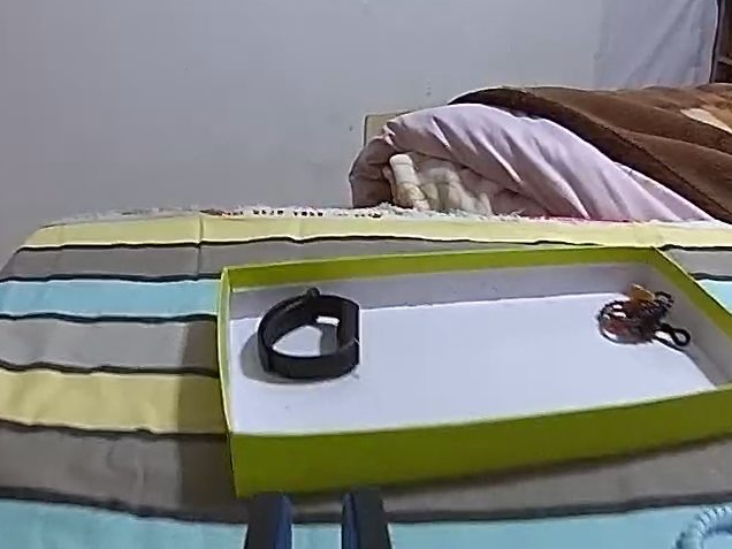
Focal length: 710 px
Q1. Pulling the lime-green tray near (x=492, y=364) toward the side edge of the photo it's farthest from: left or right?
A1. left

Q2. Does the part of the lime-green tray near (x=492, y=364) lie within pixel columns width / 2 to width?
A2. yes

